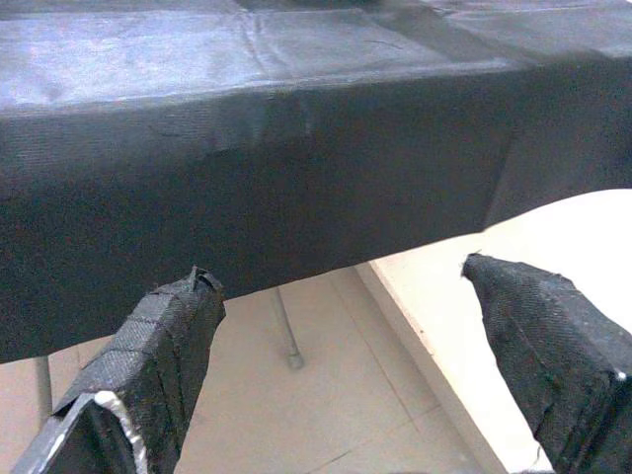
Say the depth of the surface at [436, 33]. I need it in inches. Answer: 9.5 inches
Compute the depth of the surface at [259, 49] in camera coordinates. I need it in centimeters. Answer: 19.8 centimeters
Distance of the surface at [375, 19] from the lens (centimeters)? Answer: 24.5 centimeters
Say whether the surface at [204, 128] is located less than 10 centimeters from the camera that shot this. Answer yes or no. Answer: no
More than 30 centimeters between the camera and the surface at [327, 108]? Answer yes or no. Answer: no
